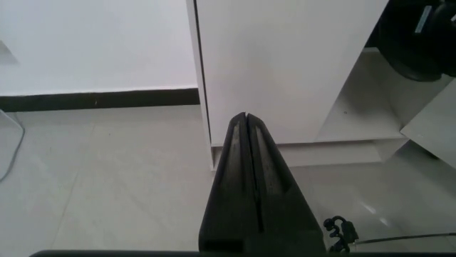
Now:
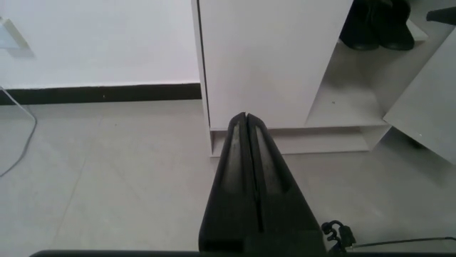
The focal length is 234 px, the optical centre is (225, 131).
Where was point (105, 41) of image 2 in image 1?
[94, 44]
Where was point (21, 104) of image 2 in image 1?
[6, 112]
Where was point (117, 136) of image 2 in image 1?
[110, 147]
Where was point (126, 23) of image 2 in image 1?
[116, 26]
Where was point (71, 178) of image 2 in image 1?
[61, 195]
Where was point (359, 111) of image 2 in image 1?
[374, 122]
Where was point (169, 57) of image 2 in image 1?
[165, 61]
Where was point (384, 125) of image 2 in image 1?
[401, 138]
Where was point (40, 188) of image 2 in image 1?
[28, 206]
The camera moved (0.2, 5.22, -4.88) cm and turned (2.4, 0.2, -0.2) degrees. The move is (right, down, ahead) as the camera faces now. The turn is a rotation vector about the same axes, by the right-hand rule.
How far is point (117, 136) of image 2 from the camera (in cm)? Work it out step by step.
Same point in image 1: (110, 147)
Lens distortion: small
With the camera's turn undone = (110, 147) rotated by (-2.4, -0.2, 0.2) degrees = (108, 157)
Shift in y = 157 - 136 = 21 px
Pixels from centre = 157 - 131 = 26 px
Depth = (focal length * move down - pixels from centre * move ahead) / shift = (234 * 5.22 - 26 * (-4.88)) / 21 = (1221.48 - (-126.88)) / 21 = 1348.36 / 21 = 64.2 cm
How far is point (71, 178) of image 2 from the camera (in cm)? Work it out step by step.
Same point in image 1: (61, 195)
Lens distortion: small
With the camera's turn undone = (61, 195) rotated by (-2.4, -0.2, 0.2) degrees = (57, 205)
Shift in y = 205 - 178 = 27 px
Pixels from centre = 205 - 131 = 74 px
Depth = (focal length * move down - pixels from centre * move ahead) / shift = (234 * 5.22 - 74 * (-4.88)) / 27 = (1221.48 - (-361.12)) / 27 = 1582.6 / 27 = 58.6 cm
